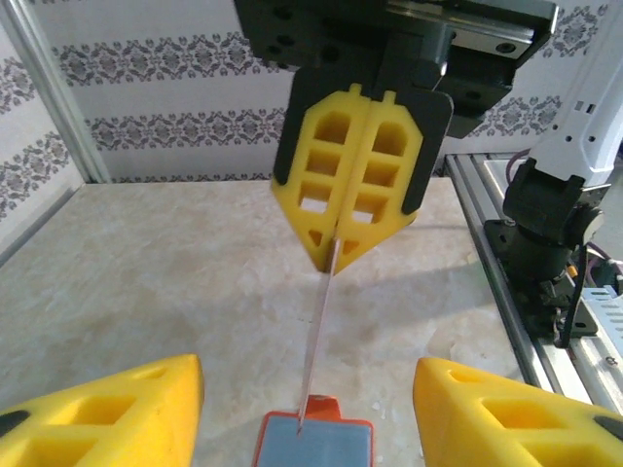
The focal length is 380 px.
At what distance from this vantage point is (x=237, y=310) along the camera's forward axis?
47.4cm

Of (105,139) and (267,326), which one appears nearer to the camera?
(267,326)

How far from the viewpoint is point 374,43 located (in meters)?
0.12

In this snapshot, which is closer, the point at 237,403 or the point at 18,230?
the point at 237,403

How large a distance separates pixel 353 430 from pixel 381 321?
0.14 metres

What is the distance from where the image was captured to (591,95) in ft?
1.10

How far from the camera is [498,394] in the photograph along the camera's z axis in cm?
7.2

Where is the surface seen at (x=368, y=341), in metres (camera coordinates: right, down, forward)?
(0.070, 0.116, 0.424)

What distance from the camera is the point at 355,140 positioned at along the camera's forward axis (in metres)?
0.12

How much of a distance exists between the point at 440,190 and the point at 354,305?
0.958 ft

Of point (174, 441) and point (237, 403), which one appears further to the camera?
point (237, 403)

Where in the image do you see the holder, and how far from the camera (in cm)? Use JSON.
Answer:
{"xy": [316, 447], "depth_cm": 33.3}

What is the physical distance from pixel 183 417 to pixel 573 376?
0.42 meters

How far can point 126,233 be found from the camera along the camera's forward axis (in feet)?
2.03

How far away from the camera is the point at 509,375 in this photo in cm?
37.8

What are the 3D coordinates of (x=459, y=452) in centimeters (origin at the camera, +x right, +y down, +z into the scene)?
(2.9, 4.0, 7.0)

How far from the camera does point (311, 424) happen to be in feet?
1.15
